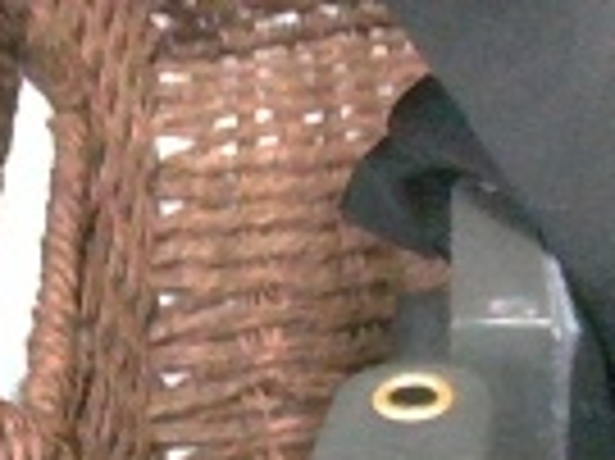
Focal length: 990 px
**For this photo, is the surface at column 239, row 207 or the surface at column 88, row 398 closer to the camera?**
surface at column 88, row 398

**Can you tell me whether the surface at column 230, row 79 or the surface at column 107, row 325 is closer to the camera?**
surface at column 107, row 325

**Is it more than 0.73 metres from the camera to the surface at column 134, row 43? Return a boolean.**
false

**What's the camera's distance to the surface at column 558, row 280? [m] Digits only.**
0.083

